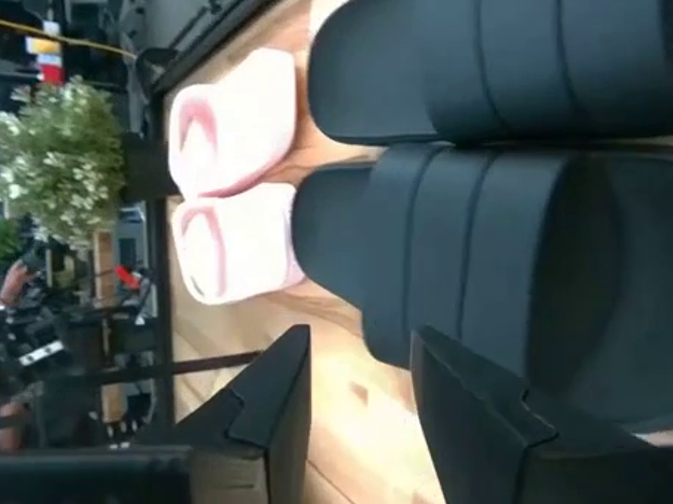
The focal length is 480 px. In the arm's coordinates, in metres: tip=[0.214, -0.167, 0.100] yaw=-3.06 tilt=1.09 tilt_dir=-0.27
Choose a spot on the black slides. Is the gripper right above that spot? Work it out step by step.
Black slides: at (551, 266)
Spot straight below the gripper: (611, 313)
Gap right in the image ≈ -0.005 m
Gap up in the image ≈ 0.015 m
Image right, in the arm's axes = (cos(yaw), sin(yaw)) = (cos(-3.06), sin(-3.06)) = (-0.997, -0.082)
Image up, in the arm's axes = (-sin(yaw), cos(yaw)) = (0.082, -0.997)
Move = gap right × image right + gap up × image up = -0.005 × (-0.997, -0.082) + 0.015 × (0.082, -0.997) = (0.006, -0.015) m
Goal = tip + move = (0.214, -0.167) + (0.006, -0.015) = (0.220, -0.182) m
Length of the move = √(0.006² + (-0.015)²) = 0.016 m
Lined up (within 0.02 m)? 0.016 < 0.02, so yes
